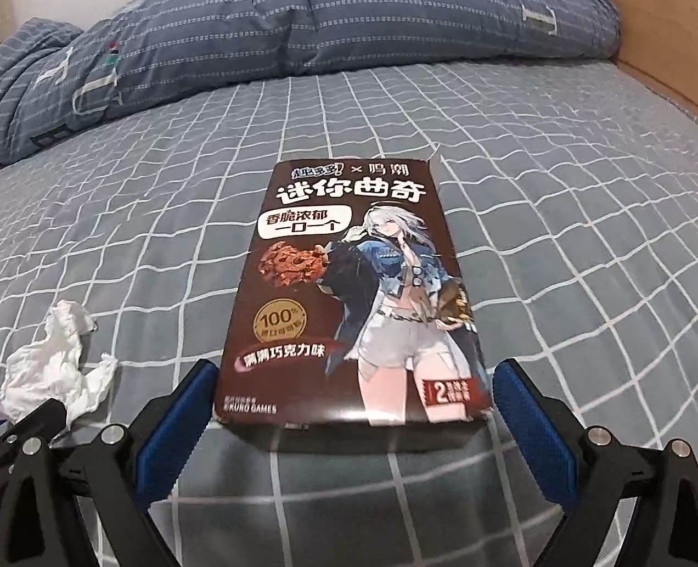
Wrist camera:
1. Judging by depth only, is the surface at (323, 293) nearer to the viewer than the surface at (615, 347)? Return a boolean.
true
2. Find which of the surface at (352, 260) and the surface at (450, 103) lies farther from the camera. Use a full sentence.
Of the two, the surface at (352, 260) and the surface at (450, 103), the farther is the surface at (450, 103).
3. Give the range difference of the surface at (401, 174) relative to the surface at (574, 418). Use a full sentence.
The surface at (401, 174) sits deeper in the scene than the surface at (574, 418), by 10.1 centimetres.
4. what is distance of the surface at (208, 98) to the camera
Use a full sentence.
The camera is separated from the surface at (208, 98) by 49.8 centimetres.
5. How much distance lies between the surface at (352, 260) and the surface at (574, 418), point to point? Use a full sentence.
The surface at (574, 418) lies at a distance from the surface at (352, 260) of about 9.7 centimetres.
6. Q: distance between the surface at (323, 293) and the surface at (401, 174)? Use a full sentence.
A straight line from the surface at (323, 293) to the surface at (401, 174) would be 8.8 centimetres long.
